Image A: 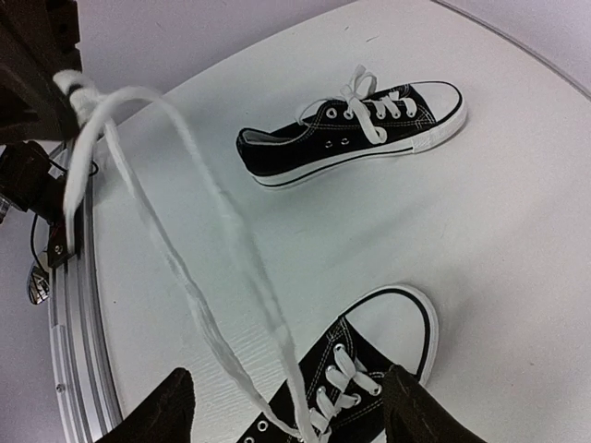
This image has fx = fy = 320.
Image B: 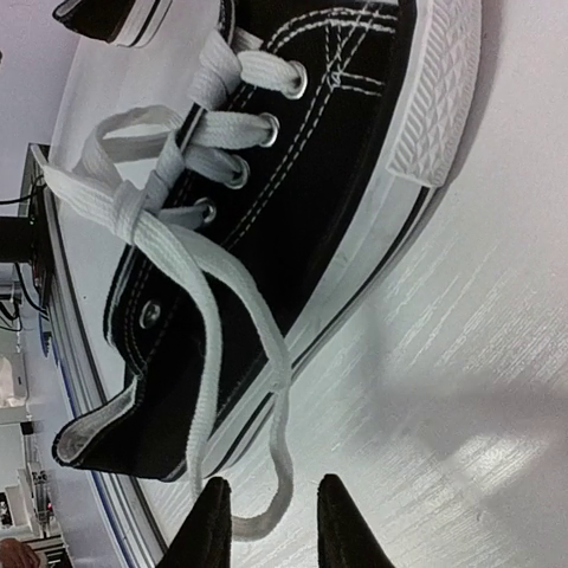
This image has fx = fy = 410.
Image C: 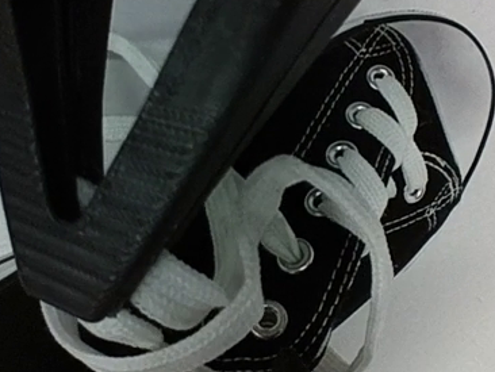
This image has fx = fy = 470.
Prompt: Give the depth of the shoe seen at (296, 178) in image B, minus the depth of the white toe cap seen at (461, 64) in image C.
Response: -6.6 cm.

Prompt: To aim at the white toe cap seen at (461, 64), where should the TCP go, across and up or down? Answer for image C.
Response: Right 9.2 cm and up 3.8 cm.

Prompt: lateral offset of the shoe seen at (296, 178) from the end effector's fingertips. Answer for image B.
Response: Right 0.3 cm.

